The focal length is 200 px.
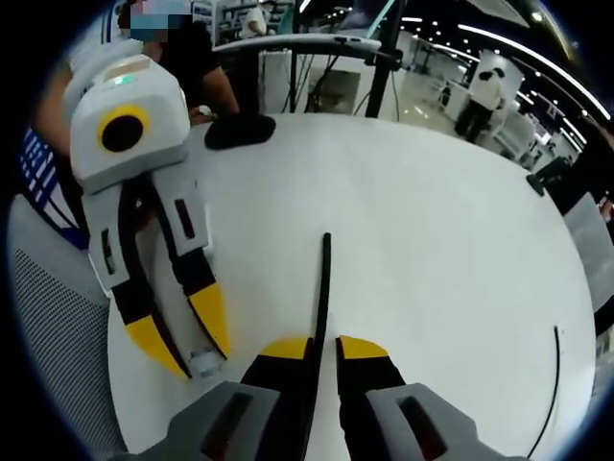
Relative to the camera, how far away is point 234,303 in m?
0.134

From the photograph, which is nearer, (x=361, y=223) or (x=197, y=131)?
(x=361, y=223)

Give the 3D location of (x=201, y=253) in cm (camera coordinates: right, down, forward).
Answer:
(-6.9, 0.8, 10.8)

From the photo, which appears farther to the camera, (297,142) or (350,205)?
(297,142)

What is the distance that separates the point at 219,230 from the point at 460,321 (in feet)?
0.756

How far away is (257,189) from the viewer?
7.62 inches

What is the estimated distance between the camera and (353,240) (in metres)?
0.172

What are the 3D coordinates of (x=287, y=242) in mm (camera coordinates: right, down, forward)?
(-23, 2, 165)

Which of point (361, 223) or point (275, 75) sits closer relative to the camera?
point (361, 223)

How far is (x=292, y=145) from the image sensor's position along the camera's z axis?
0.240m

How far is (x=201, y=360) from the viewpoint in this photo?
0.313 feet

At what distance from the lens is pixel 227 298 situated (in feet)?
0.443

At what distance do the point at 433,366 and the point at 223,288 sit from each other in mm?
175

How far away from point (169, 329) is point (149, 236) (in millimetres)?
98

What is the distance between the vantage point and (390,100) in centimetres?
142.9

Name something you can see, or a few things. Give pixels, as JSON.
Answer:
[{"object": "cable", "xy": [323, 278]}]

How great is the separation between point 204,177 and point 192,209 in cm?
11.9

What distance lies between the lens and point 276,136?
0.251 metres
